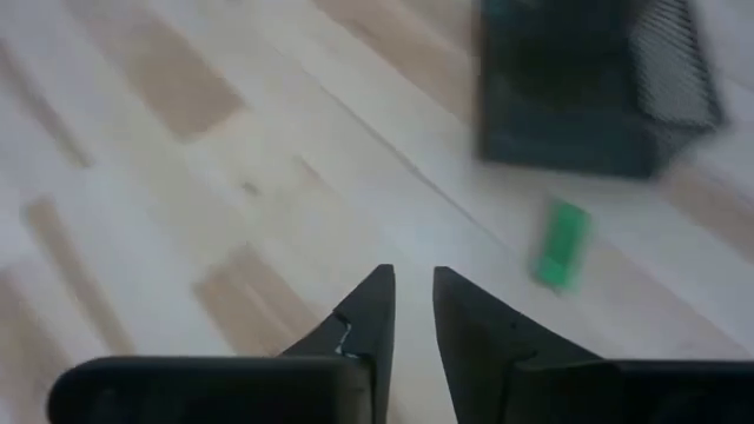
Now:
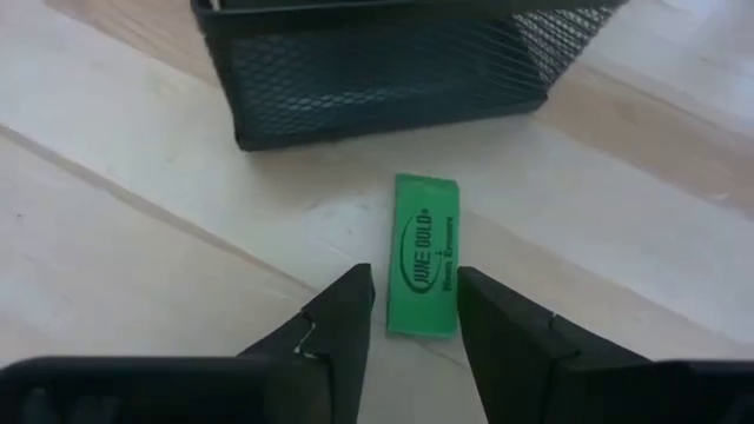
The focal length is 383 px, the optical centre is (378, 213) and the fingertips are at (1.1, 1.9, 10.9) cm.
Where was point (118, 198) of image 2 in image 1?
[410, 170]
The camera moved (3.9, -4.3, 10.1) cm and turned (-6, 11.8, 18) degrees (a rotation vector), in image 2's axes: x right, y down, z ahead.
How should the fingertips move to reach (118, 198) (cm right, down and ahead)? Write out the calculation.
Match in image 1: (410, 170)
Lens distortion: small
With the camera's turn undone = (410, 170) rotated by (6, -11.8, -18) degrees = (310, 133)
Shift in x = 310 − 118 = 192 px
Pixels from centre = 310 − 378 = -68 px
Depth = (focal length × move right − pixels from centre × move ahead) ÷ shift = (383 × 3.9 − (-68) × 10.1) ÷ 192 = (1493.7 − (-686.8)) ÷ 192 = 2180.5 ÷ 192 = 11.4 cm
Right of the camera = (x − centre x) × depth ÷ focal length = (118 − 378) × 11.4 ÷ 383 = -7.7 cm
Down from the camera = (y − centre y) × depth ÷ focal length = (198 − 213) × 11.4 ÷ 383 = -0.4 cm
From the fingertips = (right, down, depth) − fingertips = (-7.7, -0.4, 11.4) − (1.1, 1.9, 10.9) = (-8.8, -2.3, 0.5) cm
Between the fingers? no
